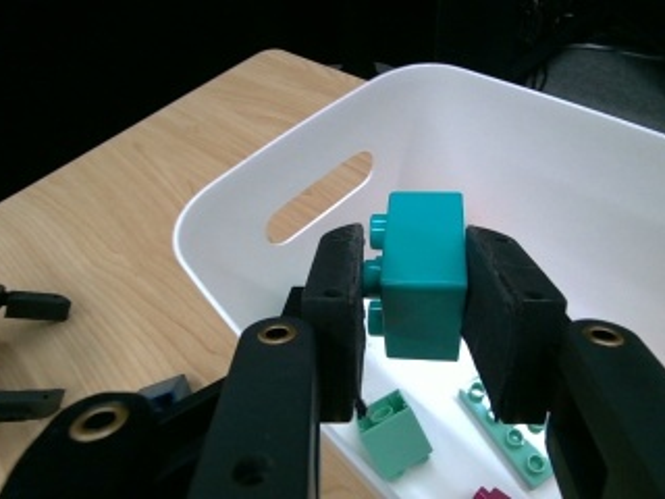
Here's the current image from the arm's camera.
Prompt: Edge to edge, how wide is the teal block located at 395,441 in meters?
Response: Best guess: 0.032 m.

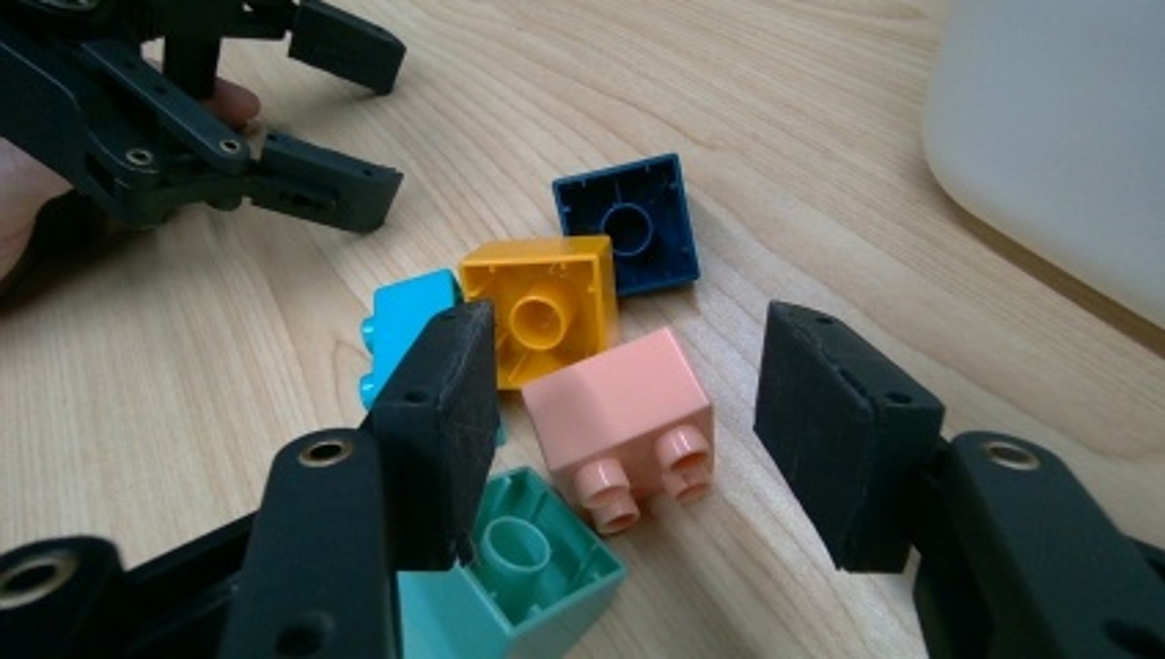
Prompt: Edge to edge, how wide is the pale pink plastic building brick located at 619,407 in meters?
Response: Best guess: 0.030 m.

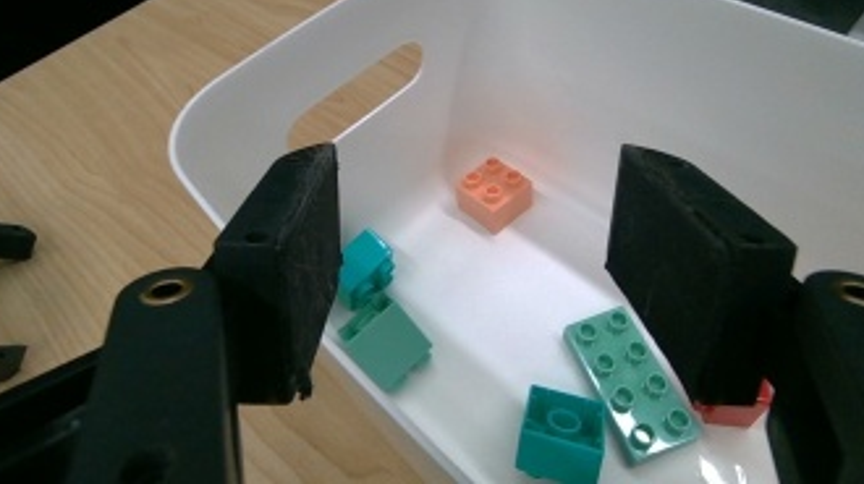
Prompt: Edge to edge, how wide is the orange-yellow brick located at 490,189 in meters?
Response: Best guess: 0.037 m.

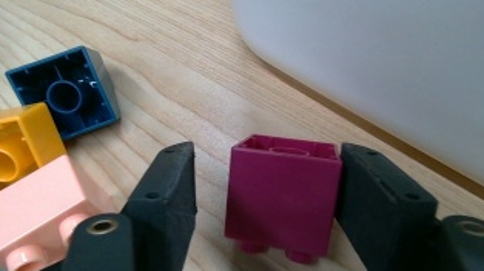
Prompt: Edge to edge, how wide is the magenta brick located at 284,170 in meters?
Response: Best guess: 0.027 m.

